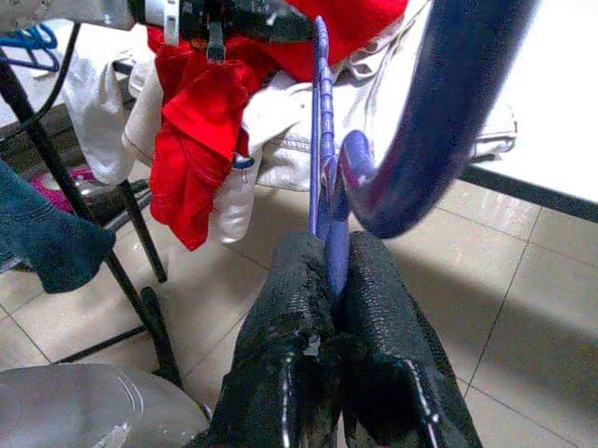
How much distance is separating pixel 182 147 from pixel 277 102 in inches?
4.02

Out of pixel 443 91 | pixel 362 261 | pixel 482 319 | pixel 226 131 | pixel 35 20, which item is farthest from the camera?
pixel 482 319

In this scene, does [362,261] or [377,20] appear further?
[377,20]

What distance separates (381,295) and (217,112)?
0.312 m

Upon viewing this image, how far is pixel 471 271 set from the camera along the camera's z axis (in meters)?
0.998

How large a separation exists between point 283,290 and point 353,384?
1.9 cm

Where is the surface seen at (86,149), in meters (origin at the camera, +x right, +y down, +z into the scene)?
(-0.350, -0.115, 0.620)

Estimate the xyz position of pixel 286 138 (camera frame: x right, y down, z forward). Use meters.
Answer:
(-0.011, -0.072, 0.335)

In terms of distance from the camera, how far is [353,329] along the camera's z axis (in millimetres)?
65

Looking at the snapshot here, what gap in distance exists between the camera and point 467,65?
47 mm

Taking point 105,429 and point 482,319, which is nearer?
point 105,429

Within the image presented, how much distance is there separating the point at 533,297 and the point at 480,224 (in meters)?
0.262

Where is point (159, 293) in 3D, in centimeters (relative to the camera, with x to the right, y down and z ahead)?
(-38.1, 20.3, 102.9)

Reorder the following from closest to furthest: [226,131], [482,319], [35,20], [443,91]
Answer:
[443,91] → [35,20] → [226,131] → [482,319]

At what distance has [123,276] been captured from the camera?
74.2 centimetres

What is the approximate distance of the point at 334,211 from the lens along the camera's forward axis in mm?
73

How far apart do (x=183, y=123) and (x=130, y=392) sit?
246 mm

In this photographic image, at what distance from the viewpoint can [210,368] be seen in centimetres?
86.6

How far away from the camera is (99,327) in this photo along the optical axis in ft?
3.159

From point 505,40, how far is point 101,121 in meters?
0.620

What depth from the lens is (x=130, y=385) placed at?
0.340 m

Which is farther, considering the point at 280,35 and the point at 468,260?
the point at 468,260

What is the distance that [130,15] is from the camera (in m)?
0.280
